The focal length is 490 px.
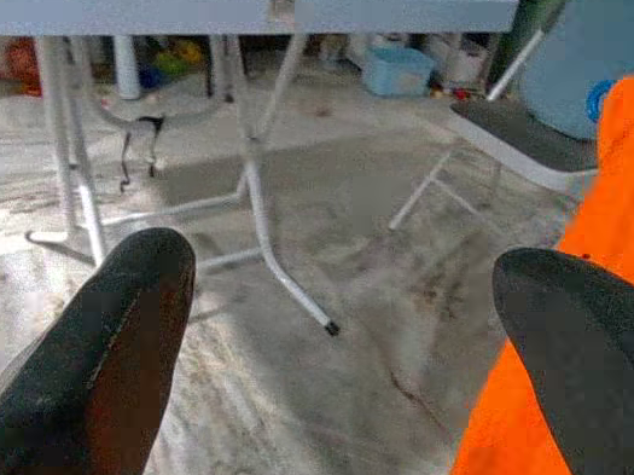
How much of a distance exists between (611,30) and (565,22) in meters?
0.113

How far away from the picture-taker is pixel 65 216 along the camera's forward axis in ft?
3.081

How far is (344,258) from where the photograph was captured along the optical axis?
4.095 feet

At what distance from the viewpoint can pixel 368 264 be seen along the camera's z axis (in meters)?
1.243

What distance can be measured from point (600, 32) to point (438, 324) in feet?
2.421

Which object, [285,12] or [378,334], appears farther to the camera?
[378,334]

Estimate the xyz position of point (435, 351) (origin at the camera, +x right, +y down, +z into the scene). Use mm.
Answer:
(254, 244, 1049)

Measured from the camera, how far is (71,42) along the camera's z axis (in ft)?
2.621

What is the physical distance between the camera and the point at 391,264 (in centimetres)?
125.4

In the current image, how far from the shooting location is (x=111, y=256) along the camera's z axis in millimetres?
83

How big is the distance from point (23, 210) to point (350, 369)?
90.8cm

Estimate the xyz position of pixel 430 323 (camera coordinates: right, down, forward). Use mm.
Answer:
(257, 195, 1110)

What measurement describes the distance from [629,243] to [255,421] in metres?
0.715

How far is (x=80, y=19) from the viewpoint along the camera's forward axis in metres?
0.409

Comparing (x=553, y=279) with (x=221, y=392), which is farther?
(x=221, y=392)

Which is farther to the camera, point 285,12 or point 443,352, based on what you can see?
point 443,352

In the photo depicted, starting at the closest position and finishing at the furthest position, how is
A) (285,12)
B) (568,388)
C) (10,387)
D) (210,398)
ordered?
(10,387), (568,388), (285,12), (210,398)

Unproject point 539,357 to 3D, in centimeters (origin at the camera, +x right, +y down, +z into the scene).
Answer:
(4.0, 2.1, 8.7)

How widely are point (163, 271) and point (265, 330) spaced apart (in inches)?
38.35

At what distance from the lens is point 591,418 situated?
2.84 inches

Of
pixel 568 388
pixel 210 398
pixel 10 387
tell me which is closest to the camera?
pixel 10 387

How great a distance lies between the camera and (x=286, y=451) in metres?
0.847

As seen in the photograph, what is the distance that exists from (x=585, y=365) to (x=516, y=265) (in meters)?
0.026
